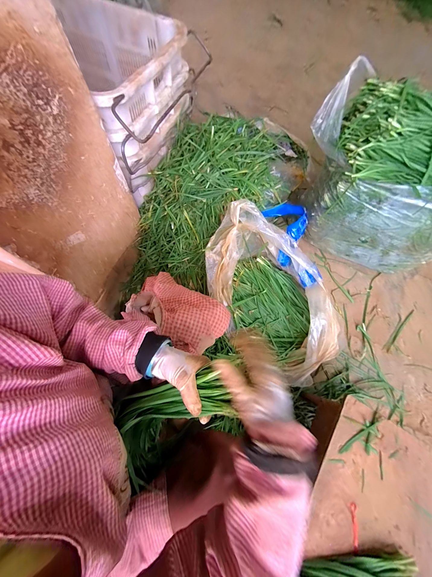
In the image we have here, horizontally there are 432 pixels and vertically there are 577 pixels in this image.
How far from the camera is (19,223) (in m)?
0.388

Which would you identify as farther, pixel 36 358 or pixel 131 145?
pixel 131 145

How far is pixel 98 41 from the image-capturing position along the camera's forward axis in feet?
2.340

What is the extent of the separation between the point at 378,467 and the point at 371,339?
471 mm

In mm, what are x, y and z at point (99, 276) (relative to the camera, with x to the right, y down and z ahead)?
(-385, -40, 668)

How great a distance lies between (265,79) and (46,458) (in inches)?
80.57

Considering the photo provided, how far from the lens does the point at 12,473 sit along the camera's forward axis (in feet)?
0.504

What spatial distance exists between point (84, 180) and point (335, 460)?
2.892ft

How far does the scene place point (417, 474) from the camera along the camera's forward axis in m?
0.455

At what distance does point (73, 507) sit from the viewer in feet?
0.610

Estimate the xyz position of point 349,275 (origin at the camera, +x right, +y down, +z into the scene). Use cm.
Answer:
(59.4, -6.0, 89.9)

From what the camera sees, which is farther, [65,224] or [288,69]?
[288,69]

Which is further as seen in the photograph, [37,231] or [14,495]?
[37,231]

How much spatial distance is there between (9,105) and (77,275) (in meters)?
0.366

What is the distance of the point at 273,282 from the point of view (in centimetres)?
83.1

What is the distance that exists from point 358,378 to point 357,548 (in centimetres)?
47.4

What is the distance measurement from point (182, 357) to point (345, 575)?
1.705 ft

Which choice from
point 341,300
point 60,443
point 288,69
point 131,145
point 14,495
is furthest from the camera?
point 288,69

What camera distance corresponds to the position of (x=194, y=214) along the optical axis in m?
0.817

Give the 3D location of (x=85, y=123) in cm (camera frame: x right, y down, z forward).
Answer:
(-29.5, -37.2, 45.8)

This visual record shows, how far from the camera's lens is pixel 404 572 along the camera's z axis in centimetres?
37.9

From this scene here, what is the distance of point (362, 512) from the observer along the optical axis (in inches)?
16.61

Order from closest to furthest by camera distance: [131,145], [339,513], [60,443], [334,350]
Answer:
1. [60,443]
2. [339,513]
3. [131,145]
4. [334,350]
